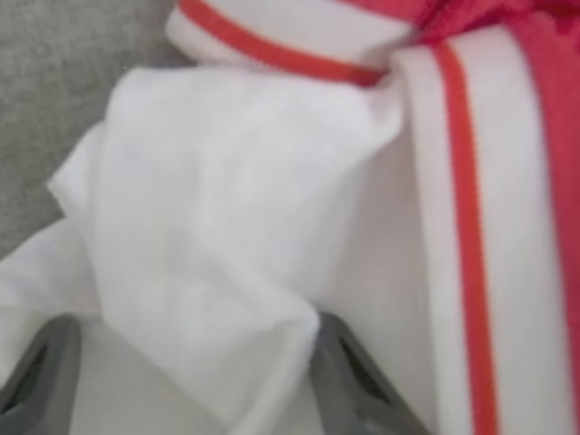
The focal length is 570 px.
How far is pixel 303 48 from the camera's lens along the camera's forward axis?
0.275ft

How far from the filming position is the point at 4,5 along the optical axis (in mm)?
85

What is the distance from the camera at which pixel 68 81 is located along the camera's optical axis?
89 millimetres

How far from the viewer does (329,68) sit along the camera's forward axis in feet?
0.284

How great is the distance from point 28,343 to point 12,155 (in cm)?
3.1

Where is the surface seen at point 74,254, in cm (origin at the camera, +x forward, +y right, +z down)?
(8.9, -3.5, 0.6)

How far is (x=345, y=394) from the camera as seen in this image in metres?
0.080

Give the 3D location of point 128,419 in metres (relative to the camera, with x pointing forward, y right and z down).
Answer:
(0.090, -0.027, 0.034)

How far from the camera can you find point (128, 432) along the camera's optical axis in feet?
0.295

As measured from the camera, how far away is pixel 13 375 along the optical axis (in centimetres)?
7.9

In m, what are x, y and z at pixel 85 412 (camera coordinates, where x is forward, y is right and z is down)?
(0.089, -0.034, 0.033)

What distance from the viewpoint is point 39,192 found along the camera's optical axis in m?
0.087

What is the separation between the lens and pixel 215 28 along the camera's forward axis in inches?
3.30
